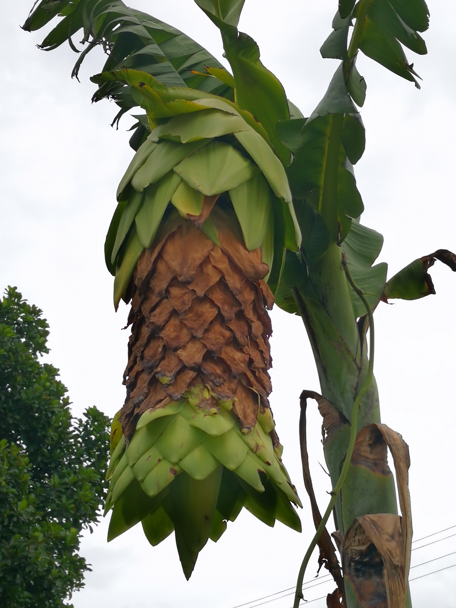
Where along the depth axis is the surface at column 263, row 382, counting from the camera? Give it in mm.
It's about 1390 mm away.
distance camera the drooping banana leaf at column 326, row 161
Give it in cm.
Maybe 195.4 cm.
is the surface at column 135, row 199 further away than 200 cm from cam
no
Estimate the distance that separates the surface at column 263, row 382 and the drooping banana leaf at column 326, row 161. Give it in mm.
Estimated: 728 mm.
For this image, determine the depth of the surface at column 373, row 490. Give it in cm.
About 175.9 cm from the camera.
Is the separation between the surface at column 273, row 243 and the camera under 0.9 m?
no
